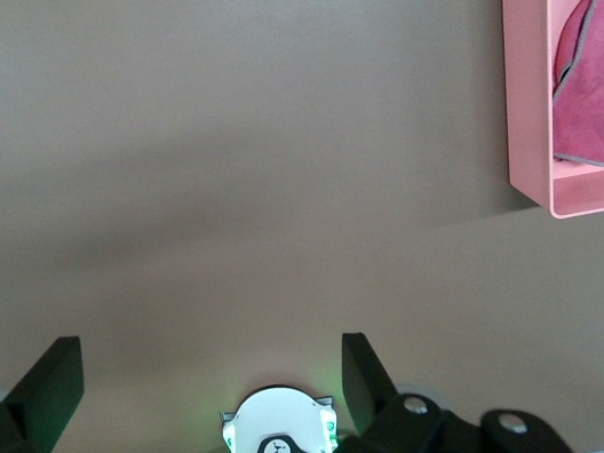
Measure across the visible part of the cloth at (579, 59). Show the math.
Real size: about 20.5 cm
Edges: (579, 2), (579, 161)
Size in the image = 161 - 2 = 159 px
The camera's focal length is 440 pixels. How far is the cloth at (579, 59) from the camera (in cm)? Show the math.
Distance from the camera = focal length * real size / size in the image = 440 * 20.5 / 159 = 56.7 cm
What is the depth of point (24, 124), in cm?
59.8
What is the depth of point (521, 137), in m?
0.563
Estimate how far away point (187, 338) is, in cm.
68.8
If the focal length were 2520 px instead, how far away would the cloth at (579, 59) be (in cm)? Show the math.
Distance from the camera = focal length * real size / size in the image = 2520 * 20.5 / 159 = 324.9 cm
